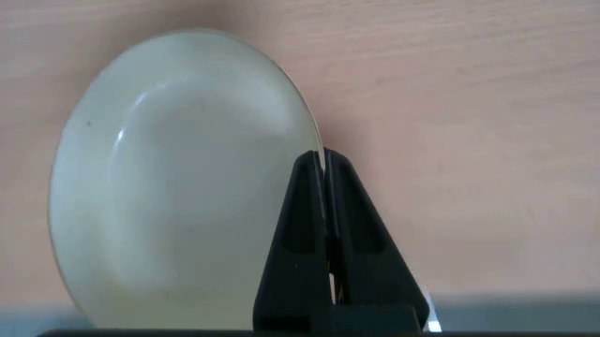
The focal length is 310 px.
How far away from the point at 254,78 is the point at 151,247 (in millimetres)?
102

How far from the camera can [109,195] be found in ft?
0.551

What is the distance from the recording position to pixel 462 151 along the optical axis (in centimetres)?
14.0

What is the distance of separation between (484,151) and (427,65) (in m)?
0.049

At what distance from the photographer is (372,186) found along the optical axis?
0.464 ft

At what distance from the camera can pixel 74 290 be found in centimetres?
14.6

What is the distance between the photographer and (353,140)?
0.484 ft

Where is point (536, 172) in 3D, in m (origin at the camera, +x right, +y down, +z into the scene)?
(0.103, 0.002, 0.133)

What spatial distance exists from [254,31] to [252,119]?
0.170 feet

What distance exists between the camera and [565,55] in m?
0.144

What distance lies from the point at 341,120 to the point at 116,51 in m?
0.136

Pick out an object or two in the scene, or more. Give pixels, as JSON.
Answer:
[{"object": "dish", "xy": [187, 178]}]

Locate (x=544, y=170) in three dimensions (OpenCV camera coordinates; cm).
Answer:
(10.6, 0.2, 13.3)

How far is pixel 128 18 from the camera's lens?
0.184 metres

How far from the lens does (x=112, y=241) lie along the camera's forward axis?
0.162 m
